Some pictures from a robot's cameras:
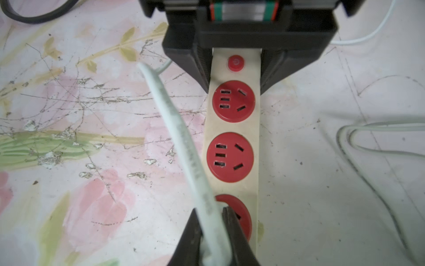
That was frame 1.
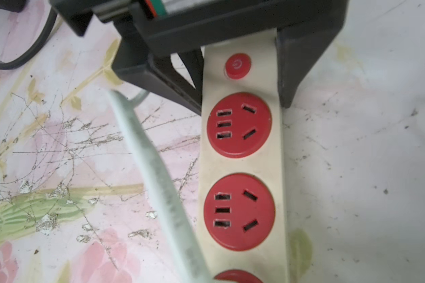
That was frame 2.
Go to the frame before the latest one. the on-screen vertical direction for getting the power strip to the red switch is up
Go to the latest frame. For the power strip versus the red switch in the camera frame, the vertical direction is down.
